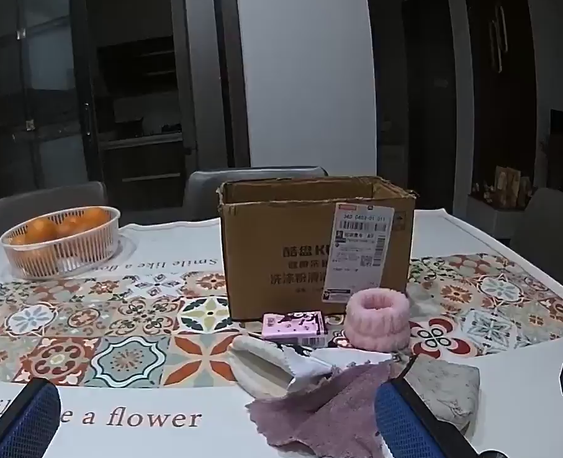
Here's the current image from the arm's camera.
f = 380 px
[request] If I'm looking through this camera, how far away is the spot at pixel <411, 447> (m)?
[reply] ~0.08 meters
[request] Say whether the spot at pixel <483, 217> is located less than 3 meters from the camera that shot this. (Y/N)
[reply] Y
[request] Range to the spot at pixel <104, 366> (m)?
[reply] ~0.37 meters
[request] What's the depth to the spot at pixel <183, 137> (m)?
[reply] ~1.88 meters
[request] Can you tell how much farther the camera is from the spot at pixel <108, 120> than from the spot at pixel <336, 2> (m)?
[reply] ~2.04 meters
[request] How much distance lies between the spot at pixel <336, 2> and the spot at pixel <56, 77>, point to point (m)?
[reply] ~1.37 meters
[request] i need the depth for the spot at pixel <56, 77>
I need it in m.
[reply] ~1.55 meters
